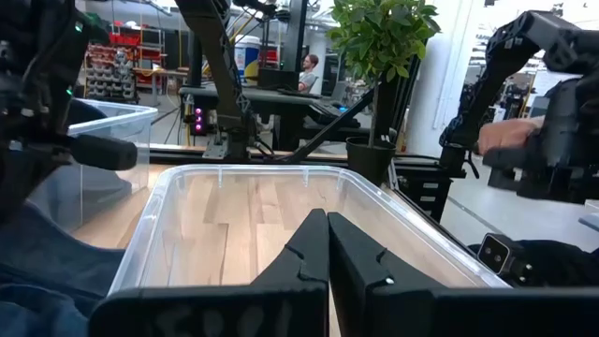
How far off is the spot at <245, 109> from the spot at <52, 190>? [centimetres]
41.8 centimetres
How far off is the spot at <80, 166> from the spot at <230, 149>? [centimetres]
37.4 centimetres
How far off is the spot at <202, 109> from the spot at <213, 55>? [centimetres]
55.2 centimetres
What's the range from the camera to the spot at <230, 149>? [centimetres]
77.7 centimetres
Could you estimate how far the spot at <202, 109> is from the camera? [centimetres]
112.2 centimetres
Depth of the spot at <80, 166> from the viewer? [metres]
0.434 metres
